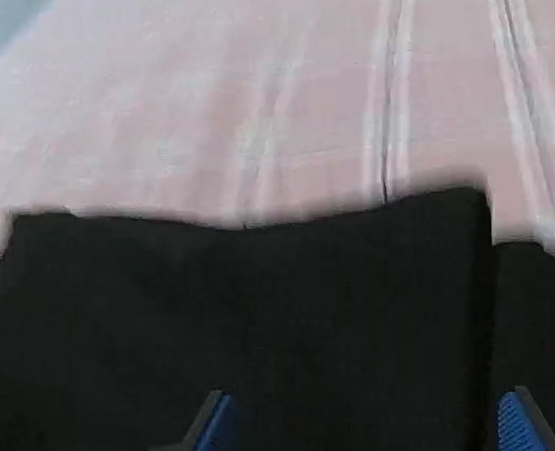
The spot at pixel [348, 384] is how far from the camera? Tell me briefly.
Around 0.164 metres.
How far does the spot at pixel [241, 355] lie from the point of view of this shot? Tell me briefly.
Roughly 0.186 metres from the viewpoint.
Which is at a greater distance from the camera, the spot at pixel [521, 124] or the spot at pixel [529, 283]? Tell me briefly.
the spot at pixel [521, 124]
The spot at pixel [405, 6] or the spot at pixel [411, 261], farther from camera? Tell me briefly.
It's the spot at pixel [405, 6].
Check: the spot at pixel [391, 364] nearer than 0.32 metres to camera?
yes
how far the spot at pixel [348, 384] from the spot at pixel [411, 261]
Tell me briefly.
Looks like 0.051 metres.
